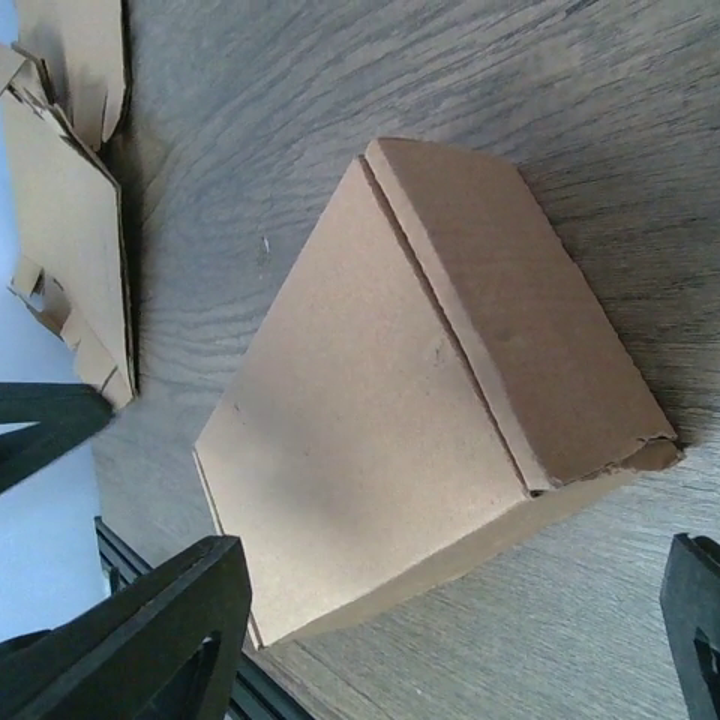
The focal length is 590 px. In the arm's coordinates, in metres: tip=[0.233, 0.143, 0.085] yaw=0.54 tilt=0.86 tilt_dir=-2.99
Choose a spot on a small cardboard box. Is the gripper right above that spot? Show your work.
Small cardboard box: pixel (438, 393)
Where the gripper would land: (673, 471)
Error right in the image ≈ -0.029 m
Error up in the image ≈ 0.021 m
Image right, in the arm's axes = (cos(yaw), sin(yaw)) = (cos(0.54), sin(0.54)) = (0.858, 0.514)
Image up, in the arm's axes = (-sin(yaw), cos(yaw)) = (-0.514, 0.858)
Move = error right × image right + error up × image up = -0.029 × (0.858, 0.514) + 0.021 × (-0.514, 0.858) = (-0.036, 0.003) m
New position = tip + move = (0.233, 0.143) + (-0.036, 0.003) = (0.197, 0.146) m
Length of the move = √((-0.036)² + 0.003²) = 0.036 m
Lined up (within 0.02 m)? 0.036 ≥ 0.02, so no
